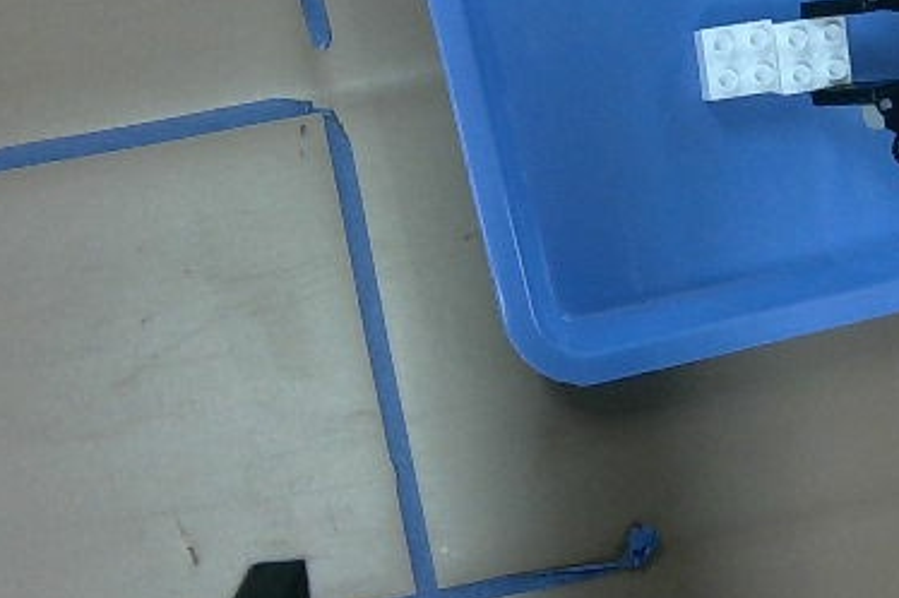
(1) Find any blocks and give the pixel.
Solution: (772, 58)
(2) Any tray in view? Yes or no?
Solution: Yes
